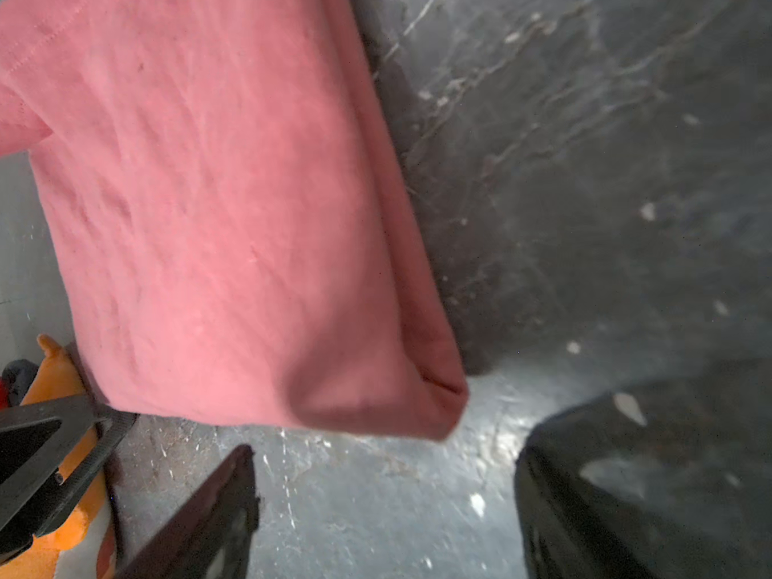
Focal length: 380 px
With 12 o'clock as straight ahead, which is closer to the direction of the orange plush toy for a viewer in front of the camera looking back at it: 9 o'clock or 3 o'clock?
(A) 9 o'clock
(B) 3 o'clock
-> B
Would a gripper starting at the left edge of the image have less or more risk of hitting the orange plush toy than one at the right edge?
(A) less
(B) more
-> B
